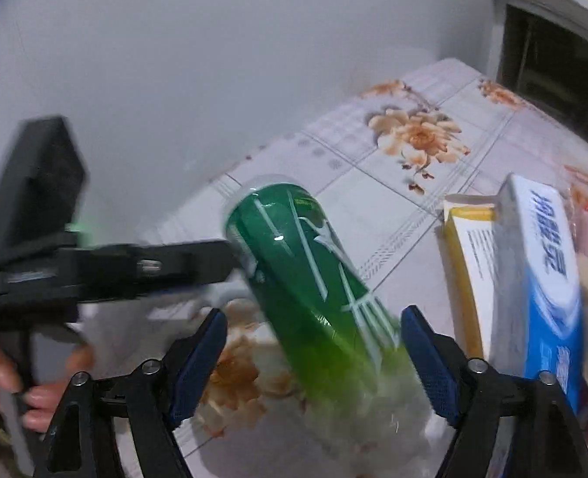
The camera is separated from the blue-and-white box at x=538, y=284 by 4.5 inches.
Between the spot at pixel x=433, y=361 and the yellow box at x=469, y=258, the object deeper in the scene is the yellow box at x=469, y=258.
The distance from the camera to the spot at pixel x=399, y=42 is 14.5 inches.
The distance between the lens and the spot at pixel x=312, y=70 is 12.1 inches.
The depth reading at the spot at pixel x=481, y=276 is 6.5 inches.
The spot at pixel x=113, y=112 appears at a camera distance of 7.3 inches.
